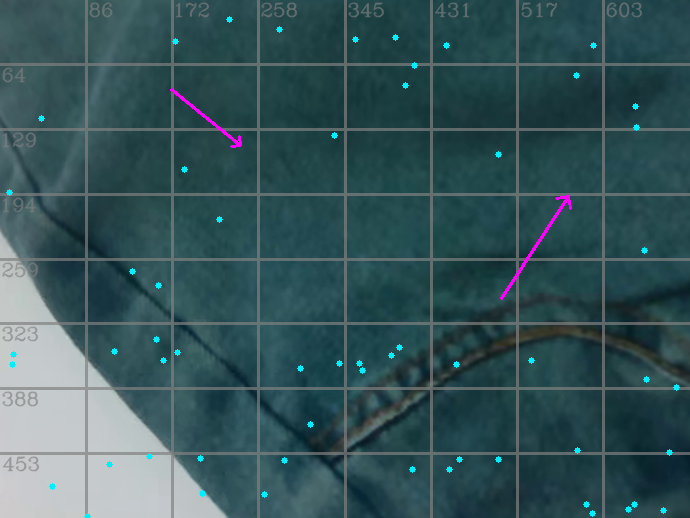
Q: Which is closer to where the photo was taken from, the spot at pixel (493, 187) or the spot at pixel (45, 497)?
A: The spot at pixel (493, 187)
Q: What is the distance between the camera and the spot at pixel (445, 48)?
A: Approximately 24.0 cm
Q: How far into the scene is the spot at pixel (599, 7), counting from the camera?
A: Approximately 22.8 cm
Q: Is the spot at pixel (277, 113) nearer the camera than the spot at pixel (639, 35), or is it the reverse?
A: The spot at pixel (639, 35)
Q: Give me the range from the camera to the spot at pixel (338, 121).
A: Approximately 25.0 cm
